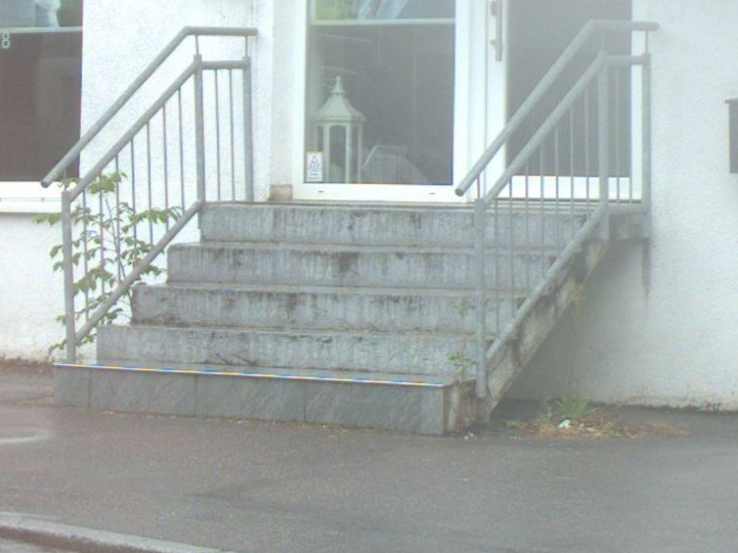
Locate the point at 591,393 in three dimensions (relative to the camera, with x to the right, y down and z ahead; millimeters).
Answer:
(1052, 552, 16715)

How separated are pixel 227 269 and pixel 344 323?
3.07ft

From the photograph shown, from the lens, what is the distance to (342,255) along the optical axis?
16501mm

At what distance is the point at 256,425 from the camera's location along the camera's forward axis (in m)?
15.5

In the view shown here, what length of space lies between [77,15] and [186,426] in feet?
12.5

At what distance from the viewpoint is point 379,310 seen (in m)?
16.0

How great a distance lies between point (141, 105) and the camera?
718 inches

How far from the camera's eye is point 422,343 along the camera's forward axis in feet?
51.0

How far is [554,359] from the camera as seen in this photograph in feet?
50.9

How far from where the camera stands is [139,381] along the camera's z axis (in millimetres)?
16059

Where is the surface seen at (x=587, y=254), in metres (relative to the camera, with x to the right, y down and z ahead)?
(0.99, -0.10, 15.97)

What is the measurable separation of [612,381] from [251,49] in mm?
2681

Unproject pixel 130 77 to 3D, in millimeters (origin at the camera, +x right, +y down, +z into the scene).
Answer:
(-1242, -1031, 18233)

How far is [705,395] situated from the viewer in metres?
16.4

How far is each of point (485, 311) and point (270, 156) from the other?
2.60 meters

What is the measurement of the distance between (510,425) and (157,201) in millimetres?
3493

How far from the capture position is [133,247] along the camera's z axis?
1824 cm
